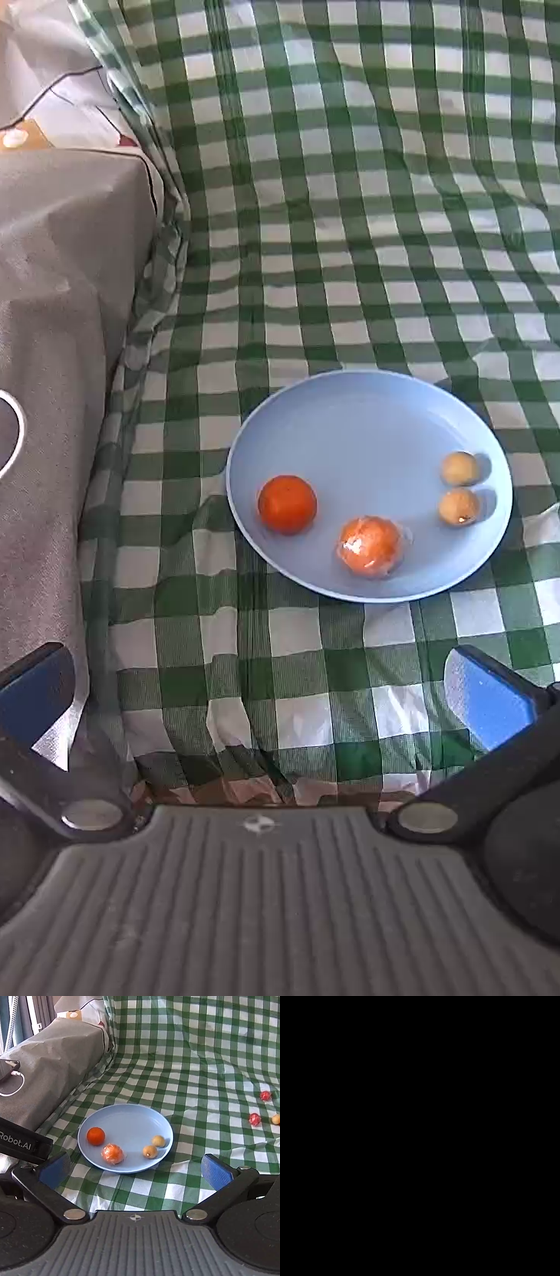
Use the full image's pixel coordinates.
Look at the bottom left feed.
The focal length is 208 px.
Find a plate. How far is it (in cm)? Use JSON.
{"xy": [127, 1119], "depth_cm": 47.1}
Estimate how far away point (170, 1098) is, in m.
0.55
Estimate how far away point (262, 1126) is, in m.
0.45
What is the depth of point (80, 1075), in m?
0.56
